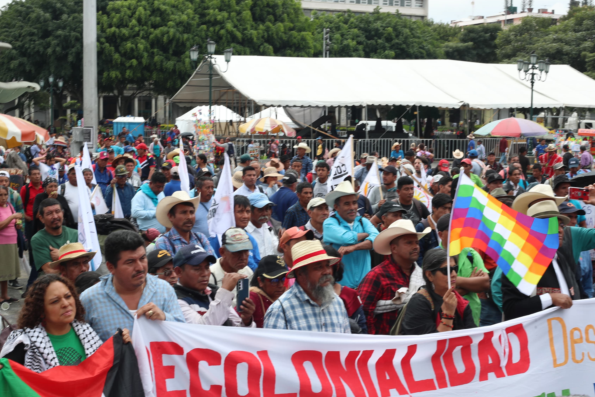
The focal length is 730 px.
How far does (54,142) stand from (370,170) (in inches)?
477

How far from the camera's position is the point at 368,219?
763cm

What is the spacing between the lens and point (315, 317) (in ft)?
14.3

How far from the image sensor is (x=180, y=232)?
6164 mm

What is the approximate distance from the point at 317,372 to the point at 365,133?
2579cm

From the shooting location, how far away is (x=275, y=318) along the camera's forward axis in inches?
170

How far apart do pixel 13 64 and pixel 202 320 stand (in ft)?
173

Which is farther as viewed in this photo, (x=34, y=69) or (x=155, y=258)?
(x=34, y=69)

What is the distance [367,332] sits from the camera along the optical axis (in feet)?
17.0

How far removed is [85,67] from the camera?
20123mm

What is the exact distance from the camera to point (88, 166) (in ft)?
33.1

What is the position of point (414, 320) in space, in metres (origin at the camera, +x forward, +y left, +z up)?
(4.54, -0.73, -0.76)

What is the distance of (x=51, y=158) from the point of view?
17.9 m

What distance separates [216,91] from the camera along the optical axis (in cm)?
3055

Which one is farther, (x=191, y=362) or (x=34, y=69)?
(x=34, y=69)

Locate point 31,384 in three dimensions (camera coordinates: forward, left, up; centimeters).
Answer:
(372, 135, -94)

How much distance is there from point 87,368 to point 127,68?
165ft

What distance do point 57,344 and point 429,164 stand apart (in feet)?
62.4

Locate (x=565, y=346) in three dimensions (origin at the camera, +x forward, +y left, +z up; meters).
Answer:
(4.68, -1.73, -0.95)

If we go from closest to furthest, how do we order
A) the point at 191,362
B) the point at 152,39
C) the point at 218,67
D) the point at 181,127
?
1. the point at 191,362
2. the point at 218,67
3. the point at 181,127
4. the point at 152,39

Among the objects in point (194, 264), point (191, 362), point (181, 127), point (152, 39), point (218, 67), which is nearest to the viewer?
point (191, 362)

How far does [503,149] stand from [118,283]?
24521mm

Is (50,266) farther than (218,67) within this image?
No
